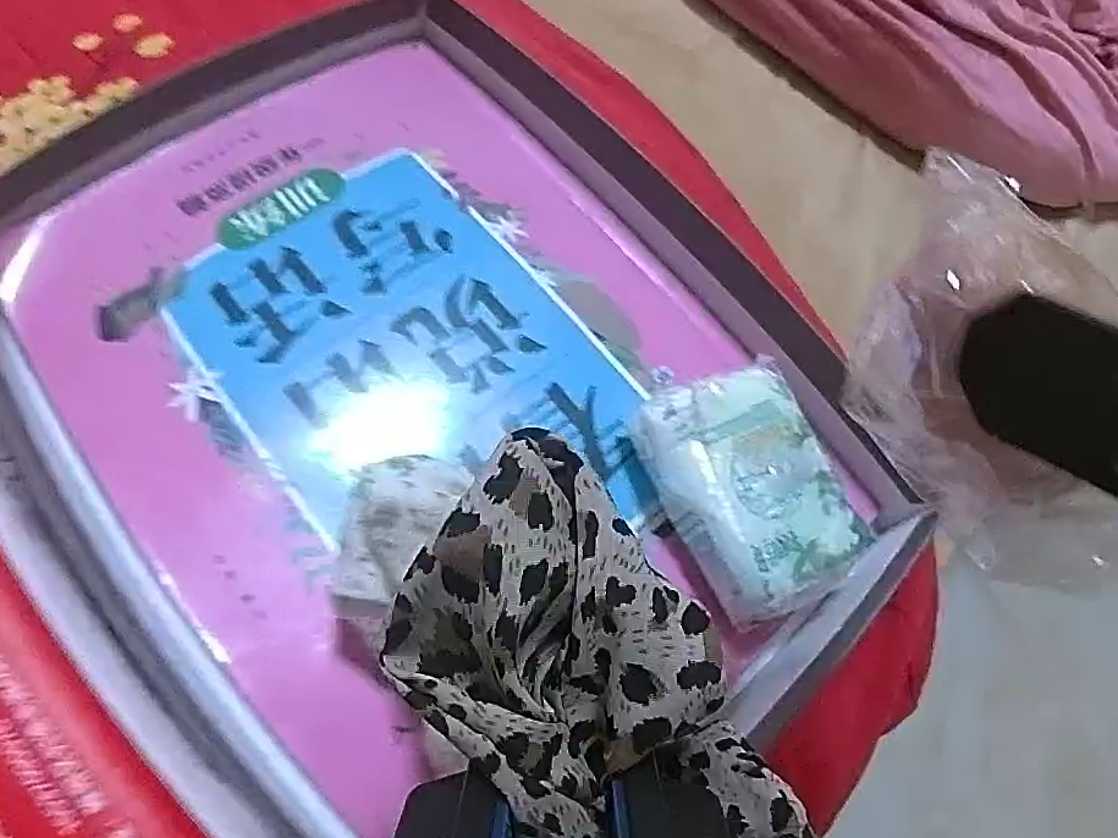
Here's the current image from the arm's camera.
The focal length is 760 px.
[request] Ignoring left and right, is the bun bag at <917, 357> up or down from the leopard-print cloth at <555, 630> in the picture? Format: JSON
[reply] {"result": "up"}
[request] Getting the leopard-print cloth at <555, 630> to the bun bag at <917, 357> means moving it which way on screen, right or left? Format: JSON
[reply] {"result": "right"}
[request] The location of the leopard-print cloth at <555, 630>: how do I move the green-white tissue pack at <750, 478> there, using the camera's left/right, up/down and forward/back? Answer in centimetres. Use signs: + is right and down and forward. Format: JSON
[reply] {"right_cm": -5.7, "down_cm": 2.8, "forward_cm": -12.7}
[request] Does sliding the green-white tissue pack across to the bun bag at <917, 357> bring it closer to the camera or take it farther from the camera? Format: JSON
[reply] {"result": "closer"}
